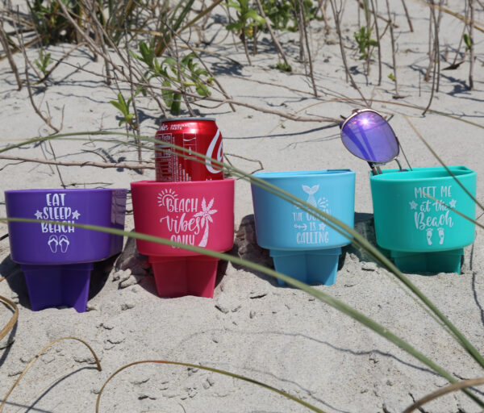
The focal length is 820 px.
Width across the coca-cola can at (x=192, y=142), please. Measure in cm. Something like 6.7 cm.
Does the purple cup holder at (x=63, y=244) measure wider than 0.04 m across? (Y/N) Y
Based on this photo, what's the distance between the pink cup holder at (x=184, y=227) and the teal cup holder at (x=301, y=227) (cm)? 11.0 cm
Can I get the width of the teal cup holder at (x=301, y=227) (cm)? roughly 10.4 cm
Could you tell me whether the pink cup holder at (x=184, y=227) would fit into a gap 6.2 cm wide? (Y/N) N
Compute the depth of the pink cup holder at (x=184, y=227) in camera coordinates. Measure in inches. Looks like 30.4 in.
